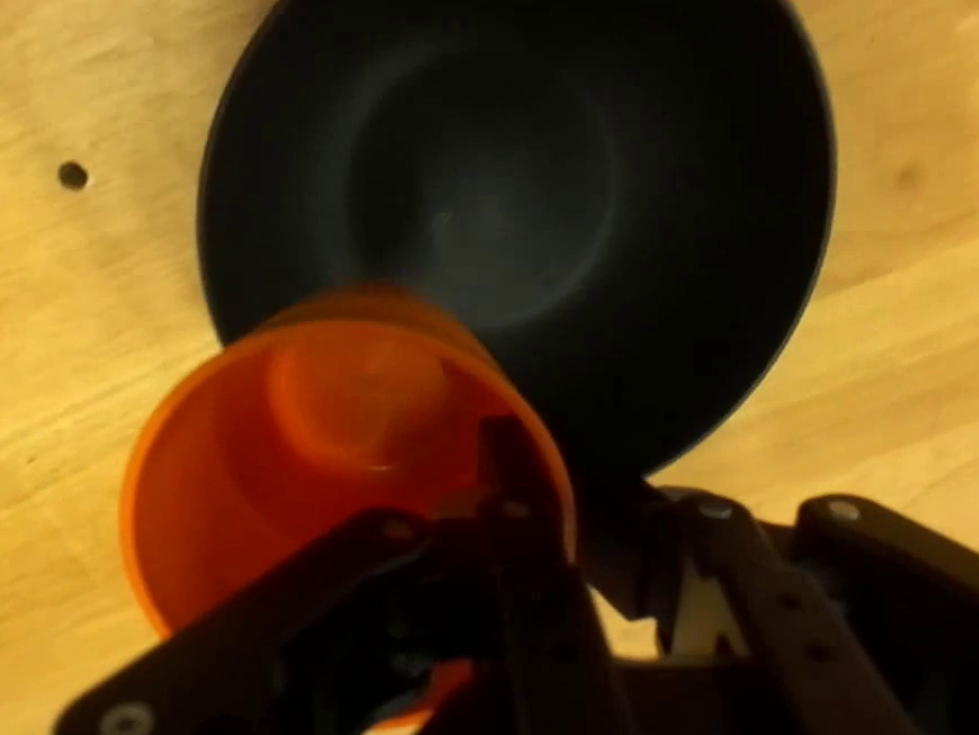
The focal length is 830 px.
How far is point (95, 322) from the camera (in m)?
0.293
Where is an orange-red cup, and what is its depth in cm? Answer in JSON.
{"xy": [314, 427], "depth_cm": 21.3}
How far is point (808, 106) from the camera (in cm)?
21.6
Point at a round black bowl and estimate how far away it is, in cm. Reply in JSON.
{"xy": [535, 145], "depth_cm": 27.4}
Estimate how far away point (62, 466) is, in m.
0.316
